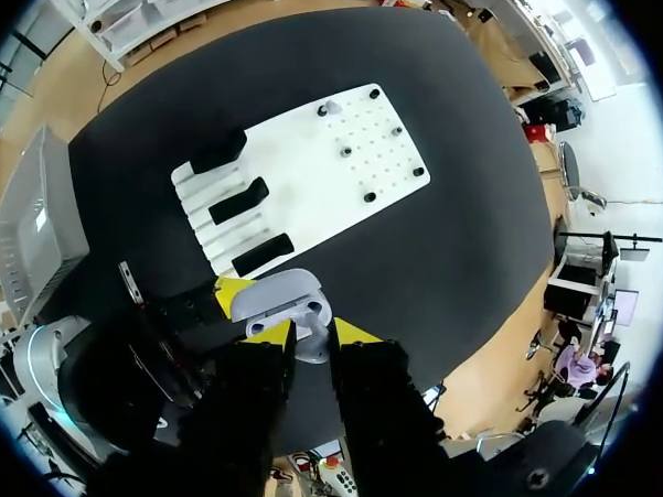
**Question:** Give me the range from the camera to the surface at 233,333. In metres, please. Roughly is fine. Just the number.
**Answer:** 0.26

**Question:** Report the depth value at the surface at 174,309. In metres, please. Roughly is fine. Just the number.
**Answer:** 0.11

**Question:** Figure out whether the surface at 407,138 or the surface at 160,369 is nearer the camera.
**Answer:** surface at 160,369

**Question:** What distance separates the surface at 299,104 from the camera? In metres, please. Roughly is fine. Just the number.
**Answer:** 0.25

